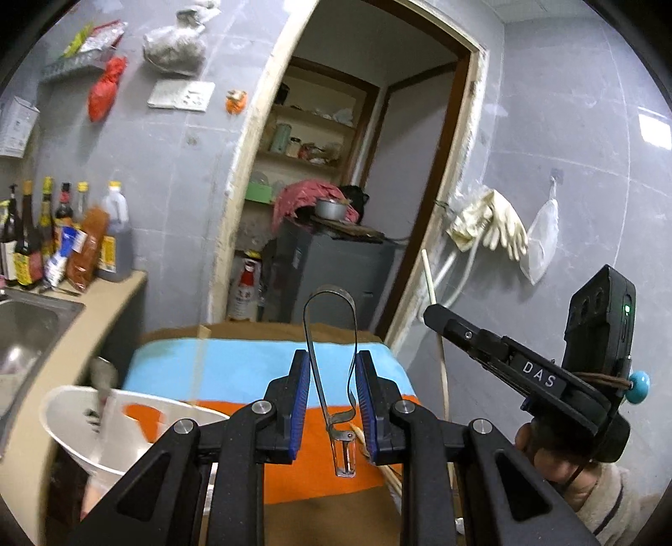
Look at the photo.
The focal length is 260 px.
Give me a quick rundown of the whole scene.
It's a kitchen-like room with grey tiled walls, a counter with a sink and bottles on the left, and an open doorway leading to a space with shelves. A blue, orange and brown striped surface sits in the middle next to a white basin. A hand on the right holds another black device, with gloves and a plastic bag hanging on the wall behind it.
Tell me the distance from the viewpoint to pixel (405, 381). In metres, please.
Maybe 0.498 m.
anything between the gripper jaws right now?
Yes, a looped metal wire utensil that looks like a whisk or frother is between the jaws.
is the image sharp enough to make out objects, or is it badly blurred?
Mostly sharp, objects are clear
